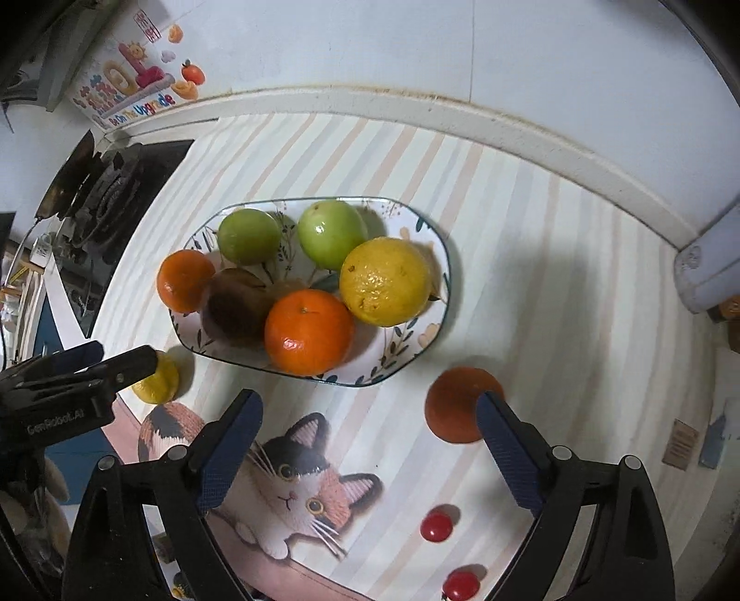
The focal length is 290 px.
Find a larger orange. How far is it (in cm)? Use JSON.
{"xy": [308, 331], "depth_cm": 18.0}
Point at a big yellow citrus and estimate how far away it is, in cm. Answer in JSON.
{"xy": [386, 279], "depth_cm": 17.3}
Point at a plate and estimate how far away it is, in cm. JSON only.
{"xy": [429, 241], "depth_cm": 21.7}
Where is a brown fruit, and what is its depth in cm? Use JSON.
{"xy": [236, 307], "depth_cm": 18.8}
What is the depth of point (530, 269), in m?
0.222
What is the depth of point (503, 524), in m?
0.170
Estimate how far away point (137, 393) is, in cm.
20.9
